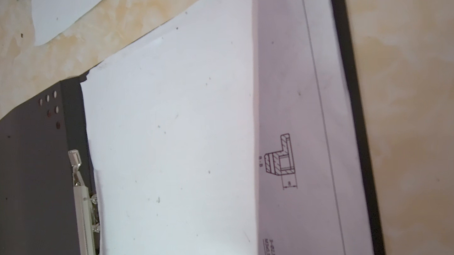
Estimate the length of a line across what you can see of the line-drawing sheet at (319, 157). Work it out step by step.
True size ≈ 5.1 cm
Edges: (259, 166), (357, 152)
Size in pixels = √((357 − 259)² + (166 − 152)²) = 99 px
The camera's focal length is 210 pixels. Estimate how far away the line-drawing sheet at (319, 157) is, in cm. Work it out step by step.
Depth = focal length × true size ÷ size in pixels = 210 × 5.1 ÷ 99 = 10.8 cm
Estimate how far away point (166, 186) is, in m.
0.15
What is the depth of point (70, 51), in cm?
21.0
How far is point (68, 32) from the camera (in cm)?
21.1
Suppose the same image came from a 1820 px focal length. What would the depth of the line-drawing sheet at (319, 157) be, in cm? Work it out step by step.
Depth = focal length × true size ÷ size in pixels = 1820 × 5.1 ÷ 99 = 93.8 cm
